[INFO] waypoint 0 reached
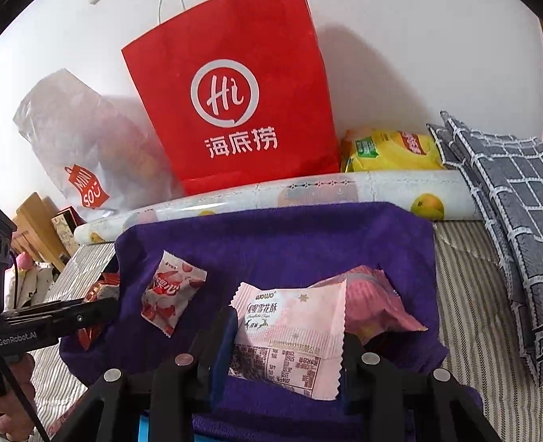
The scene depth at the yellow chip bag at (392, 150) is 282 mm.
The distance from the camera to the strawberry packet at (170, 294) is 211 mm.
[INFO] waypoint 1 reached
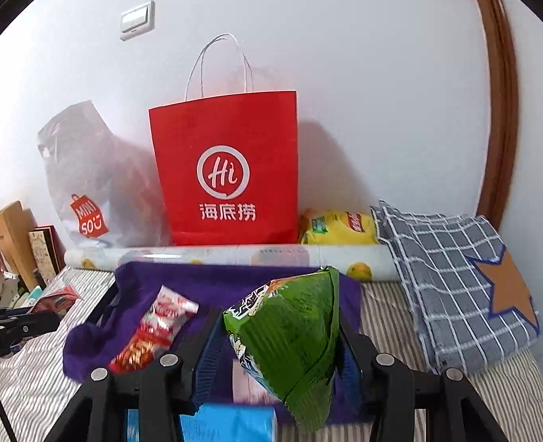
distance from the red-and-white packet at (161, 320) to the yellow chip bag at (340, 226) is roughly 324 mm
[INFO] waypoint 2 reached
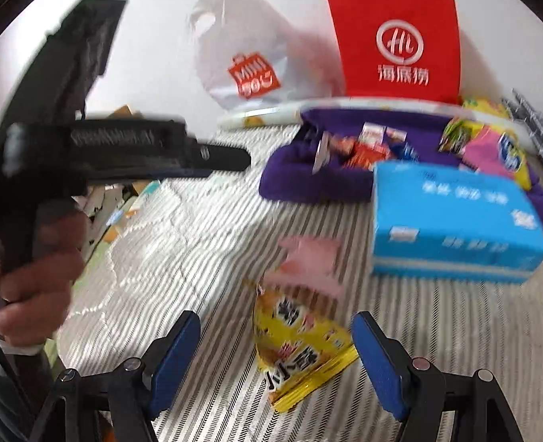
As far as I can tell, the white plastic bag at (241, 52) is 384 mm from the camera.
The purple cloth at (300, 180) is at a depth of 257 mm.
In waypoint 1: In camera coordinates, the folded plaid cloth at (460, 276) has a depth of 291 mm.
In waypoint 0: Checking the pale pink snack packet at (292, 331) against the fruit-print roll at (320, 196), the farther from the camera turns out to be the fruit-print roll.
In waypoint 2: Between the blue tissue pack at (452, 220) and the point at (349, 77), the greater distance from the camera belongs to the point at (349, 77).
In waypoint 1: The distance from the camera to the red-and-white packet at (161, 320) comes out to 269 mm.
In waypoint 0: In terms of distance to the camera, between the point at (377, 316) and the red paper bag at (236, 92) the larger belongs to the red paper bag at (236, 92).
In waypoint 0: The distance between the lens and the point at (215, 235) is 277 mm.
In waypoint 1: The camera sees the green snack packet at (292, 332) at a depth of 83 mm.
